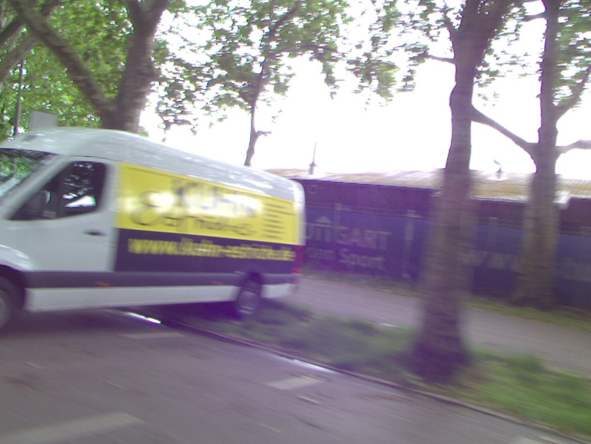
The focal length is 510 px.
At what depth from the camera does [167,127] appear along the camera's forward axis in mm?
21342

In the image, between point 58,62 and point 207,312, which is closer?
point 207,312

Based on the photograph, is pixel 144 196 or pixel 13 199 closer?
pixel 13 199

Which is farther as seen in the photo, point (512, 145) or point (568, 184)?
point (568, 184)

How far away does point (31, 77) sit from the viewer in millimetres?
34547

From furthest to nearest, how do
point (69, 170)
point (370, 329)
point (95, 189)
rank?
point (370, 329) > point (95, 189) > point (69, 170)

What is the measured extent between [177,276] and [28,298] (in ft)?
6.87

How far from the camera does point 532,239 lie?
40.7ft

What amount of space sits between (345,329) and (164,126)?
50.0ft

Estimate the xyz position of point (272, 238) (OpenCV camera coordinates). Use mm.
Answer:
(-408, 305, 9607)

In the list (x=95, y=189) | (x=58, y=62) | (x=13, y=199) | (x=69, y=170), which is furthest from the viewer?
(x=58, y=62)

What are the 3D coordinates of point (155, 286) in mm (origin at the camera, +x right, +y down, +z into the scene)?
(-1960, 874, 7397)

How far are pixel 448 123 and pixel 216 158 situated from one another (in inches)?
151

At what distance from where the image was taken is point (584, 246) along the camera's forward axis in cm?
1266

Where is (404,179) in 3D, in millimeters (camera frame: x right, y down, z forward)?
(4862, -1825, 22545)

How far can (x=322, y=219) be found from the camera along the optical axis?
691 inches

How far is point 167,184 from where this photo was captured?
7.63 metres

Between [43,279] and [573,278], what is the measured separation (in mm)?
12237

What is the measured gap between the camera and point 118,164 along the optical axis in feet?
22.8

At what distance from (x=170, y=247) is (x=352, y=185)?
15405 millimetres

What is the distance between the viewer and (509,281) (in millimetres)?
13891

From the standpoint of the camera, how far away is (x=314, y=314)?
9.64 m

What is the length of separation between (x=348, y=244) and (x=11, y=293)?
1204 cm
